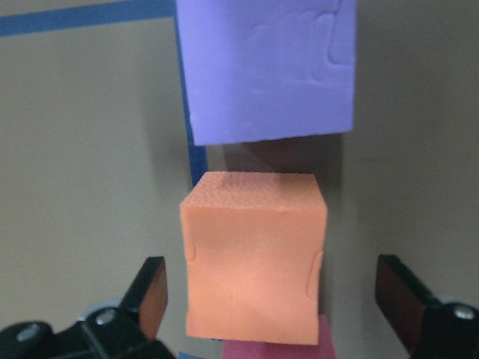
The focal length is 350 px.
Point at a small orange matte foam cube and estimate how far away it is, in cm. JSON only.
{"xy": [255, 226], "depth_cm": 13.1}
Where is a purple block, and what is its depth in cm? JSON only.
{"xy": [268, 63], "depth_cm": 10.5}
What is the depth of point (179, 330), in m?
0.227
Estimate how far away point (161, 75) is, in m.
0.186
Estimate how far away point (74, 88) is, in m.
0.192
